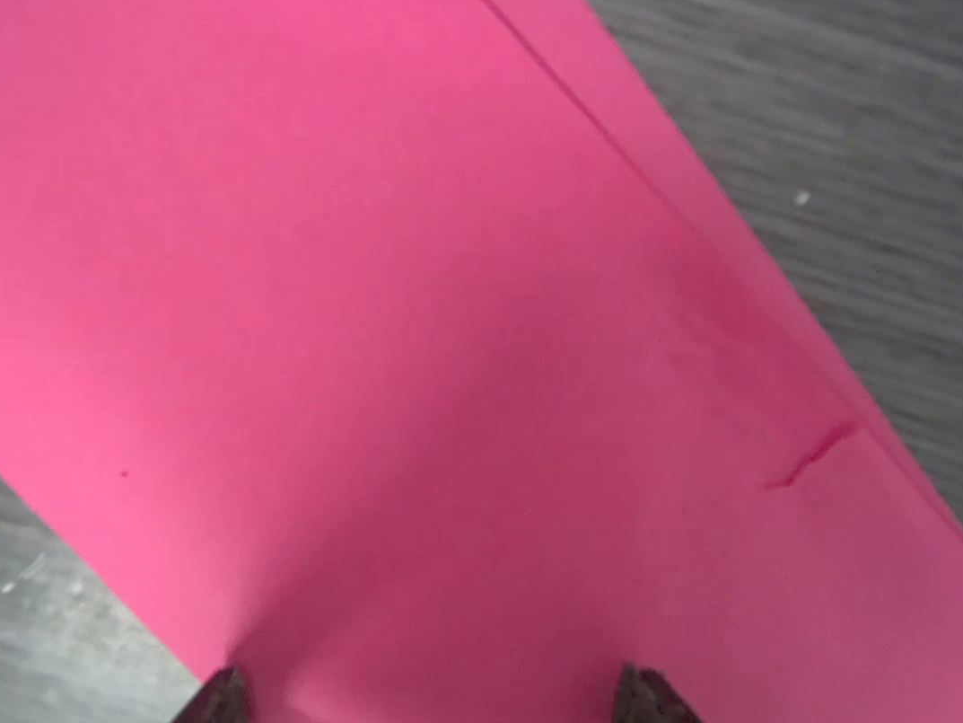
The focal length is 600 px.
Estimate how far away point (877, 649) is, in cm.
9.4
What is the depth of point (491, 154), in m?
0.085
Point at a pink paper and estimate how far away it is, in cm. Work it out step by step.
Location: (221, 160)
Opposite edges: (255, 709), (746, 232)
Apparent size = √((746 − 255)² + (709 − 232)²) = 685 px
Physical size ≈ 10.2 cm
Depth = focal length × physical size ÷ apparent size = 600 × 10.2 ÷ 685 = 8.9 cm
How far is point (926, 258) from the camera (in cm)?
8.7
